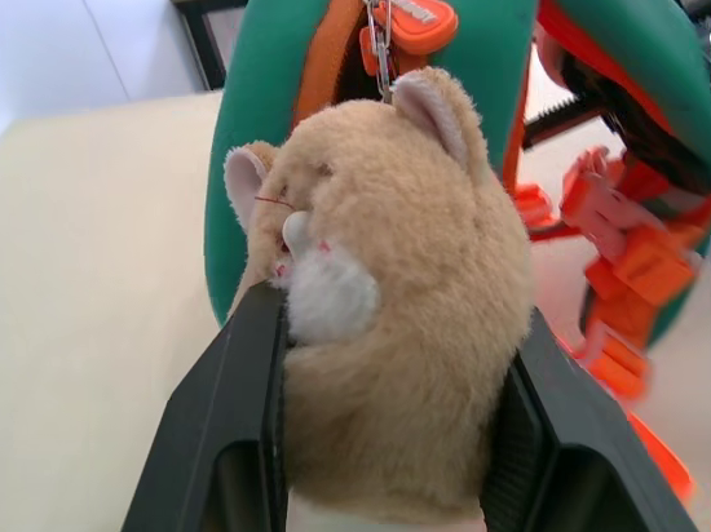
Depth estimate for the beige plush toy @ (x=403, y=295), please. [centimetres] Roughly is fine. Format: JSON
Answer:
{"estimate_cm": 7}
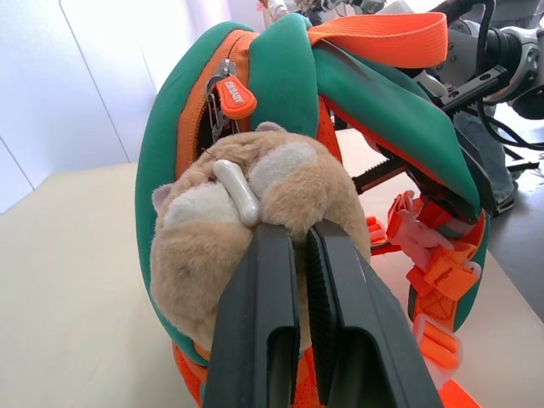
Depth estimate for the spot at (x=467, y=200), please. [centimetres] Roughly is fine. Format: JSON
Answer:
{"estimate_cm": 15}
